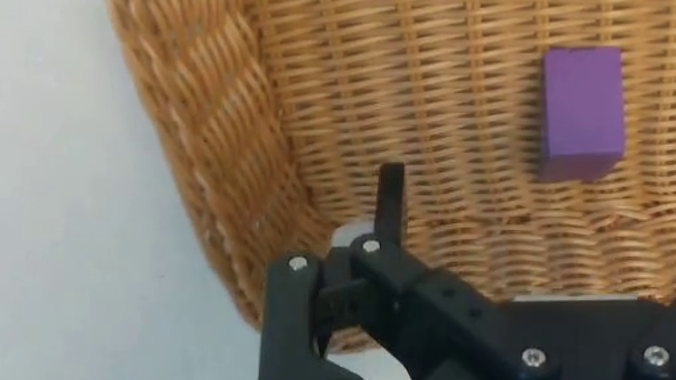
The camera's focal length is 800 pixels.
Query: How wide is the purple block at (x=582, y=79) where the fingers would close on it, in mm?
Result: 31
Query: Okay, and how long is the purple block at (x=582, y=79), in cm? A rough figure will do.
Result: 5
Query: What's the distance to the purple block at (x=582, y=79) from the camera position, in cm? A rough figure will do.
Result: 32
